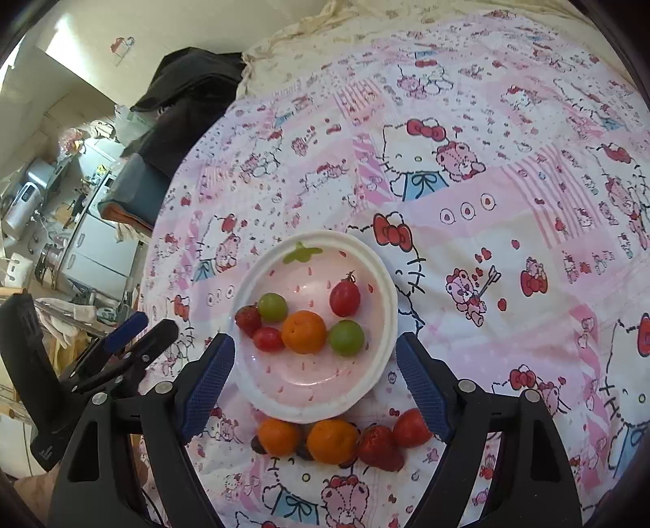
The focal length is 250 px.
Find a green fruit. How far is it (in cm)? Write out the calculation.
Pixel: (346, 338)
Opposite edges: (334, 350), (359, 325)
Size in the image = √((359 − 334)² + (350 − 325)²) = 35 px
Actual size ≈ 3.1 cm
Depth = focal length × actual size ÷ size in the image = 250 × 3.1 ÷ 35 = 22.1 cm
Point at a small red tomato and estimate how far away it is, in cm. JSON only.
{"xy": [411, 431], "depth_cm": 14.5}
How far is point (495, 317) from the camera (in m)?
0.159
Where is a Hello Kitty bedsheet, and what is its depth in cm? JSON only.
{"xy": [479, 149], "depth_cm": 20.2}
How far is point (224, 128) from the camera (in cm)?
54.7
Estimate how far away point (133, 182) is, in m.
0.462
